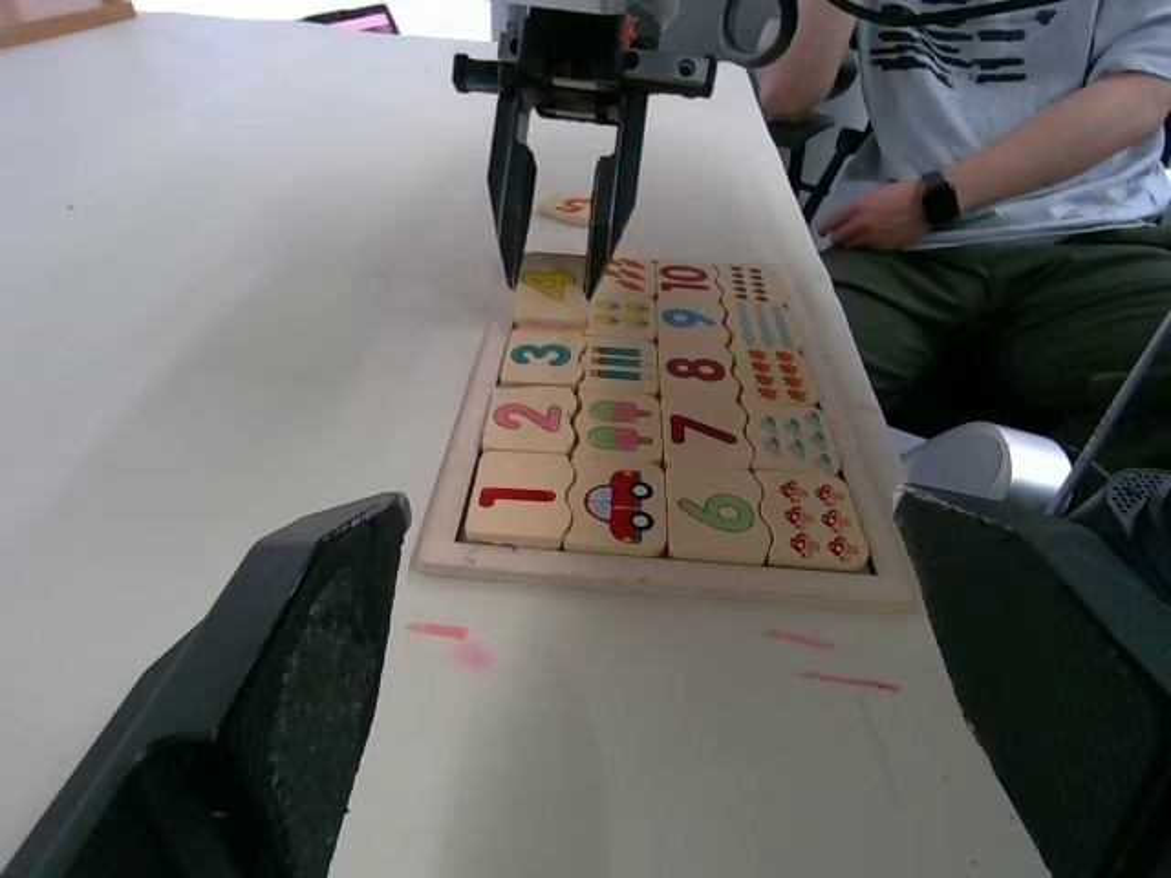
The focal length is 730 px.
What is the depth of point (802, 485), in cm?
21.9
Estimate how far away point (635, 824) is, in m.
0.143
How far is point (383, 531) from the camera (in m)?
0.093
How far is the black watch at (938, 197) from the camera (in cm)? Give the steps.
True size ≈ 6.7 cm
Edges: (932, 173), (945, 225)
Size in the image = √((945 − 932)² + (225 − 173)²) = 54 px
Depth = focal length × true size ÷ size in the image = 730 × 6.7 ÷ 54 = 90.6 cm
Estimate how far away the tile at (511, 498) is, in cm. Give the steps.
True size ≈ 2.7 cm
Edges: (471, 495), (565, 502)
Size in the image = √((565 − 471)² + (502 − 495)²) = 94 px
Depth = focal length × true size ÷ size in the image = 730 × 2.7 ÷ 94 = 21.0 cm
